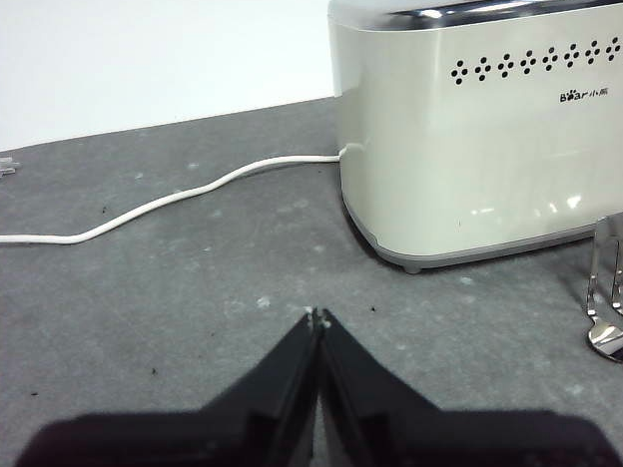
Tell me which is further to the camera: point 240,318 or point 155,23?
point 155,23

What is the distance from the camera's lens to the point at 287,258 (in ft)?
1.240

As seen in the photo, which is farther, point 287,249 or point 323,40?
point 323,40

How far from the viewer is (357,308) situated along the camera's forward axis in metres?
0.315

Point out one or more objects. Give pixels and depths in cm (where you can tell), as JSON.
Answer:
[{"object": "toaster", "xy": [490, 124], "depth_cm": 26.7}, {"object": "white power cord", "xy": [162, 202]}]

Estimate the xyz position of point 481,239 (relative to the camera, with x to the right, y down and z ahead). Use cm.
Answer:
(11.8, 0.4, 31.3)

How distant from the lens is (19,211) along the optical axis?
526mm

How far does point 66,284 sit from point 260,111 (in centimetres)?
45.1

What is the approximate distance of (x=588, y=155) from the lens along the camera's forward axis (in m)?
0.291

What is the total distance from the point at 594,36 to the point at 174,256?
1.126ft

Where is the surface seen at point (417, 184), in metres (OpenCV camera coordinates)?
(0.068, -0.031, 0.287)

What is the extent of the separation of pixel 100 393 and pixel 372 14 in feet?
0.907

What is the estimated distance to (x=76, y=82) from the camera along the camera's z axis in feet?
2.312

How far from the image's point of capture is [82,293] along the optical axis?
37.1cm

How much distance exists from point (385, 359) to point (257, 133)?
0.463 metres

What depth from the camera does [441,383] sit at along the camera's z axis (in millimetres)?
254

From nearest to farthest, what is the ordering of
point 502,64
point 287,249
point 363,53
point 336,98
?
point 502,64, point 363,53, point 336,98, point 287,249

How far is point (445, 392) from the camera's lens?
0.249m
